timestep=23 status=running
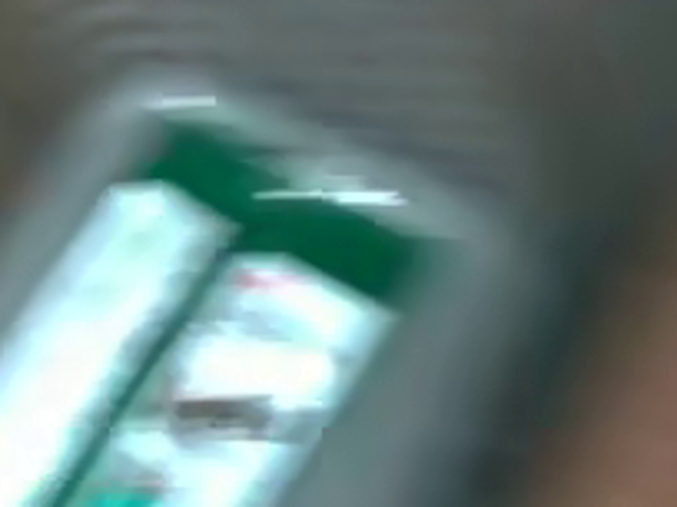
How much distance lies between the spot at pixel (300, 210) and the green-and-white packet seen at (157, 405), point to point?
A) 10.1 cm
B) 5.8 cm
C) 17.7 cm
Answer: A) 10.1 cm
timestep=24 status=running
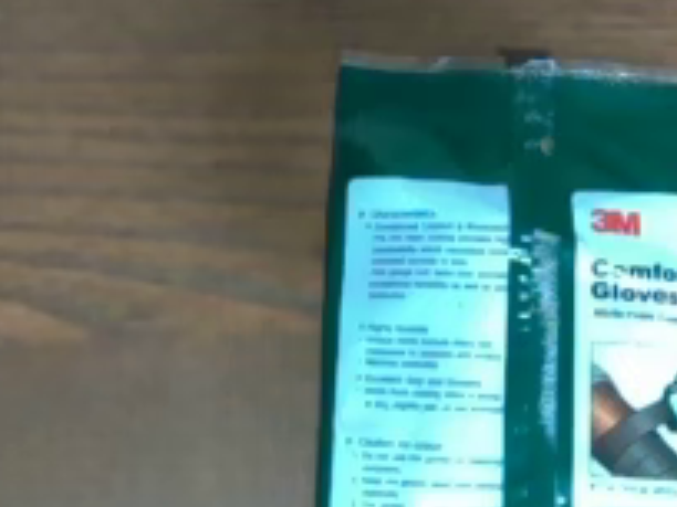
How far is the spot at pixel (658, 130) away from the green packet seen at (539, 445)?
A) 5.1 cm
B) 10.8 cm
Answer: B) 10.8 cm
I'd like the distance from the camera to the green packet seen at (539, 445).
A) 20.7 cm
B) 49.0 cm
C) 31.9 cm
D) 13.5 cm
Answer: C) 31.9 cm
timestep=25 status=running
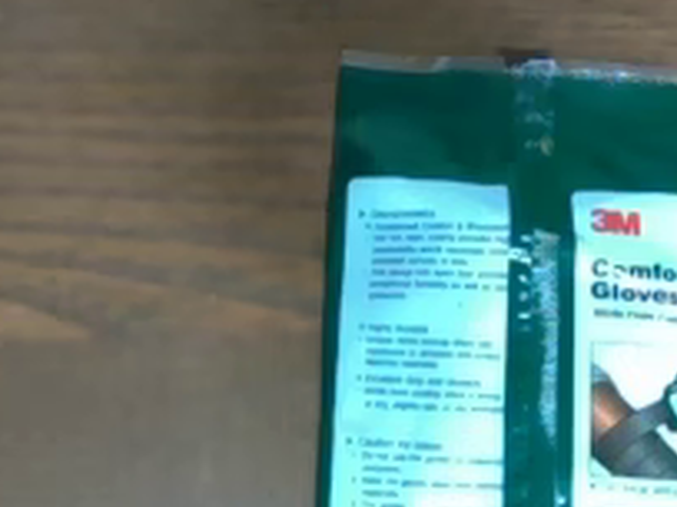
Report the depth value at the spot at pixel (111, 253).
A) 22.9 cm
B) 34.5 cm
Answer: B) 34.5 cm
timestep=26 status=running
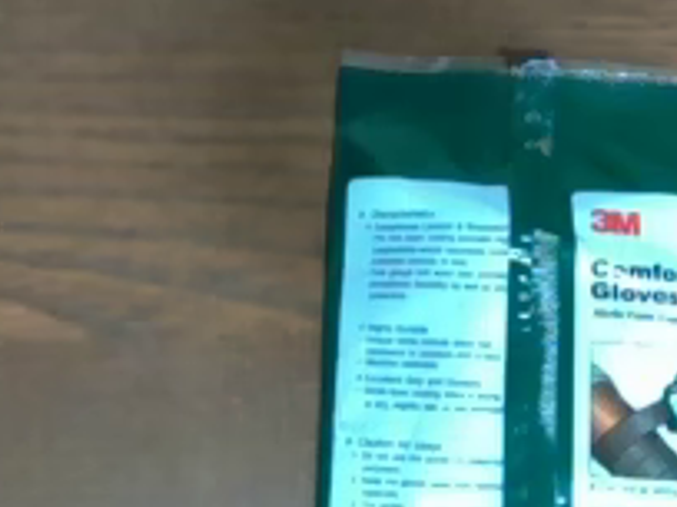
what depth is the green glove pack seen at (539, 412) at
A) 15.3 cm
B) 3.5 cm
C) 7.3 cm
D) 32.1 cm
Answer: D) 32.1 cm
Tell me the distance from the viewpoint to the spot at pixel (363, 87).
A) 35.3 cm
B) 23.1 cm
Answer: A) 35.3 cm
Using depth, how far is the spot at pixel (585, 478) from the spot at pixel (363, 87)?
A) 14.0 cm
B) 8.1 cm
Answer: A) 14.0 cm
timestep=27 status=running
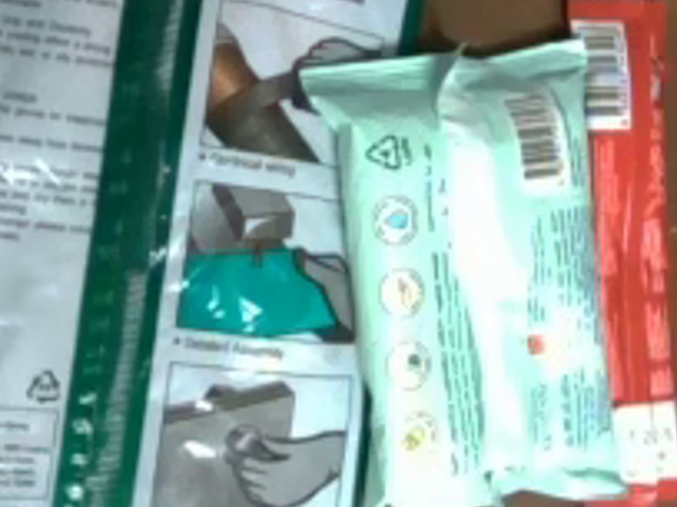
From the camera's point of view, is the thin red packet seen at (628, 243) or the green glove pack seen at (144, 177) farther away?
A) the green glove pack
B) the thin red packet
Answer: B) the thin red packet
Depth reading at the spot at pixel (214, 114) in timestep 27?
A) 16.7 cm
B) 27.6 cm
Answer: B) 27.6 cm
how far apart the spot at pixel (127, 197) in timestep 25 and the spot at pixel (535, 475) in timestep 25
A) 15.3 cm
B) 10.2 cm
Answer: A) 15.3 cm
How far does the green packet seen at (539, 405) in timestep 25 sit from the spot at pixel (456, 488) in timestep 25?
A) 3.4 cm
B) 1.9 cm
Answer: A) 3.4 cm
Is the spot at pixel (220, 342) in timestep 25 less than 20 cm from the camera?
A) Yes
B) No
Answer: B) No
